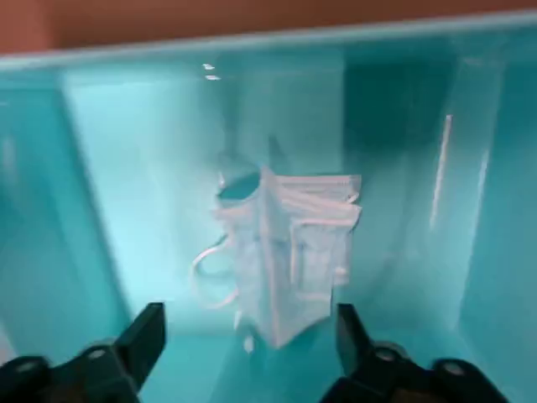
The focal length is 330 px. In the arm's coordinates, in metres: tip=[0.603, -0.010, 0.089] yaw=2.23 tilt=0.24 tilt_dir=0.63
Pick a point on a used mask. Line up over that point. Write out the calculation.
Used mask: at (281, 251)
Spot straight below the gripper: (260, 239)
Gap right in the picture ≈ 0.014 m
Gap up in the picture ≈ -0.011 m
Picture right, in the arm's axes = (cos(yaw), sin(yaw)) = (cos(2.23), sin(2.23)) = (-0.612, 0.790)
Picture up, in the arm's axes = (-sin(yaw), cos(yaw)) = (-0.790, -0.612)
Move = gap right × picture right + gap up × picture up = 0.014 × (-0.612, 0.790) + (-0.011) × (-0.790, -0.612) = (0.000, 0.018) m
Target = tip + move = (0.603, -0.010) + (0.000, 0.018) = (0.603, 0.008) m
Length of the move = √(0.000² + 0.018²) = 0.018 m
Lined up to begin with (within 0.02 m)? 0.018 < 0.02, so yes
